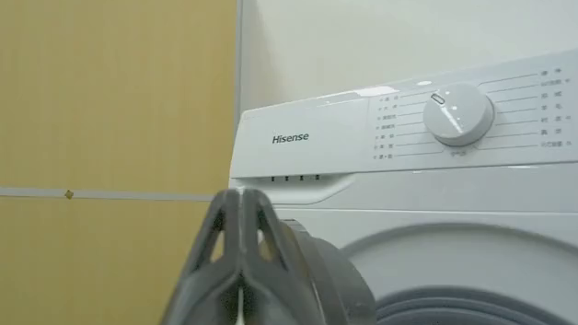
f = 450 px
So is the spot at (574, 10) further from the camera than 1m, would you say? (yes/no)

No

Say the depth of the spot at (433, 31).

It's about 104.0cm away.

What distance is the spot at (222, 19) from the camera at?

146.0cm from the camera.

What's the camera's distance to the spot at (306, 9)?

Close to 128.7cm.

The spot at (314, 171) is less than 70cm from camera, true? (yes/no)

Yes

